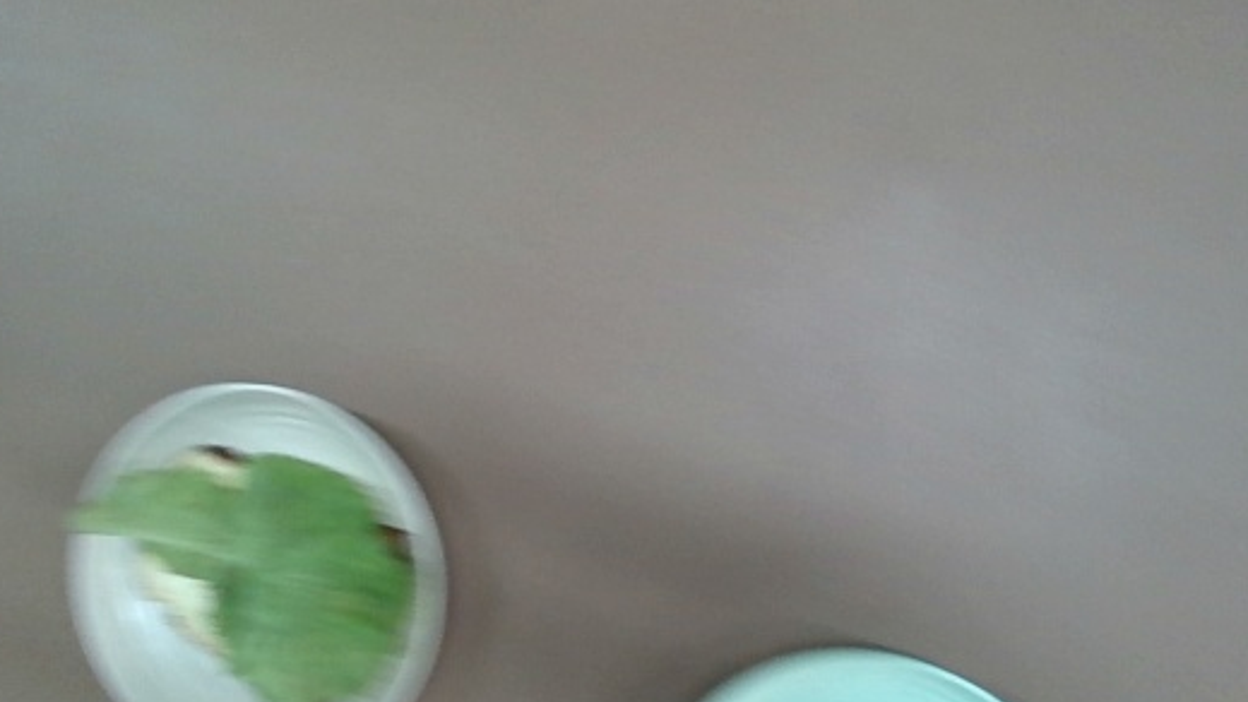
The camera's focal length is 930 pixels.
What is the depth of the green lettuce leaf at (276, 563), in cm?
48.0
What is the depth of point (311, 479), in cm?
46.9
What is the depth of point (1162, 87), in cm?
41.1
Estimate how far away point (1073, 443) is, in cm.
42.2
